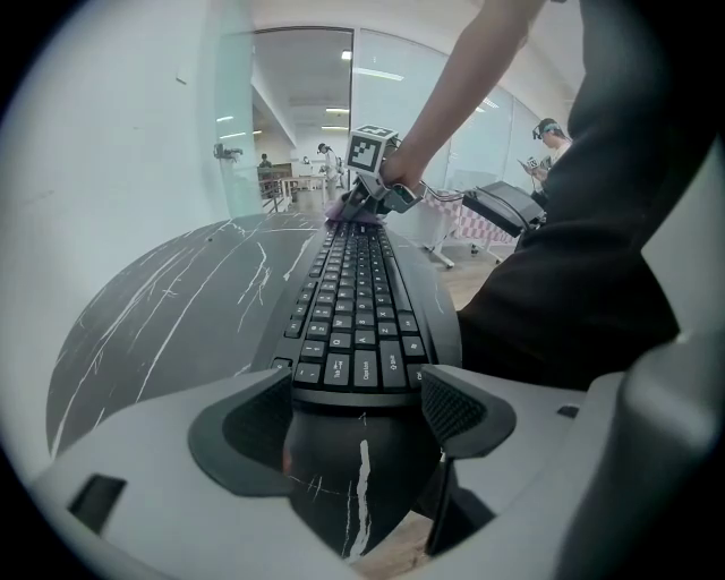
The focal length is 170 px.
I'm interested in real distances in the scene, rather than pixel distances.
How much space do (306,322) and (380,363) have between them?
69 millimetres

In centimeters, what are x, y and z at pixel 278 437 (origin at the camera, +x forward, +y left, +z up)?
(6.2, 4.1, -7.3)

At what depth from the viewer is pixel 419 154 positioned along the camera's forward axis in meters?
0.23

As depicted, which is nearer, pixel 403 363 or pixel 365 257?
pixel 403 363

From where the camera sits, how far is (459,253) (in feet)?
6.71

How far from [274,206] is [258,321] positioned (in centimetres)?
393.4

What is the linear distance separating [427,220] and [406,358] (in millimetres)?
2108

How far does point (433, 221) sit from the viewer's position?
1778 mm

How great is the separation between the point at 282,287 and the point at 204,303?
4.31 inches

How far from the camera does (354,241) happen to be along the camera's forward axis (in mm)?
241

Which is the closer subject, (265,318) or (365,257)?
(265,318)

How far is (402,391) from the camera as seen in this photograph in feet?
0.34

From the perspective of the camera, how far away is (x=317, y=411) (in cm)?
9.9

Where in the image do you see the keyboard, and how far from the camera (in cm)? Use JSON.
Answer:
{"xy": [358, 298], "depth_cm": 16.9}

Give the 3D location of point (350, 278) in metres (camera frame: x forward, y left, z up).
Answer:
(0.197, 0.014, 0.011)

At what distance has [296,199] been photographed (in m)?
3.64

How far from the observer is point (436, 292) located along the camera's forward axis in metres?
0.20
